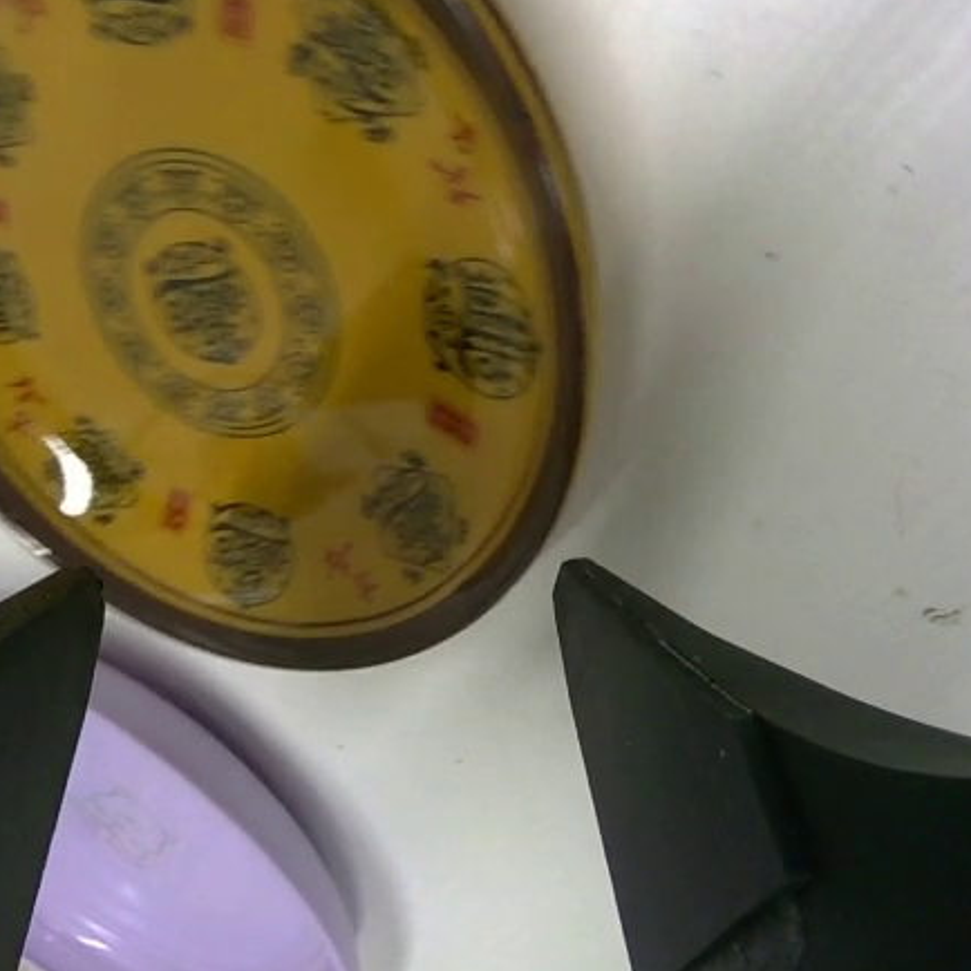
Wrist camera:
1. Does reaching the plate at pixel (211, 211) mean moving the hand left or right? Answer in a sentence.
Relative to the end effector, the plate at pixel (211, 211) falls on the left.
2. What is the projected distance from the fingertips to the plate at pixel (211, 211) along the approach direction? Answer in a sentence.
The approach depth from the fingertips to the plate at pixel (211, 211) is about 0.049 m.
